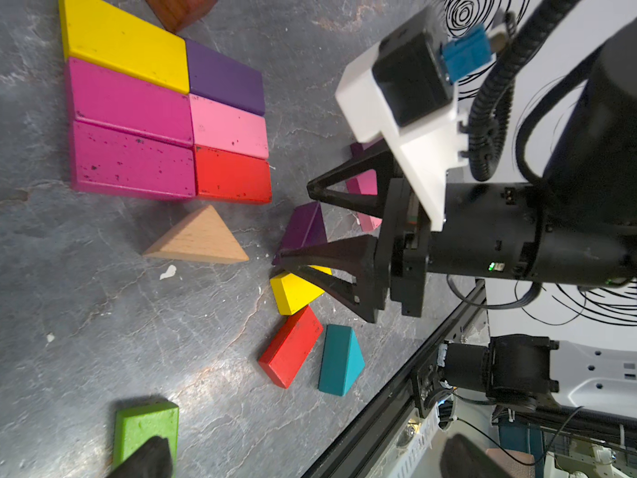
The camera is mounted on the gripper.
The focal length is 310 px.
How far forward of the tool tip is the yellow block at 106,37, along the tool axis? The yellow block at 106,37: 12.8 centimetres.
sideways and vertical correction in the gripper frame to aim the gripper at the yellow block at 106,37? Shift 10.1 centimetres to the left and 12.0 centimetres up.
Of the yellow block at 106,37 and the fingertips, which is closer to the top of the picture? The yellow block at 106,37 is closer to the top edge than the fingertips.
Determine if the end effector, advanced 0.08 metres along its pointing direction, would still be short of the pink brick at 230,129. Yes.
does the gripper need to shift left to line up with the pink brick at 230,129 Yes.
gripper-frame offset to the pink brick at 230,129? The fingertips will meet the pink brick at 230,129 after a gripper-frame move of 5.0 centimetres to the left, 7.7 centimetres up and 16.6 centimetres forward.
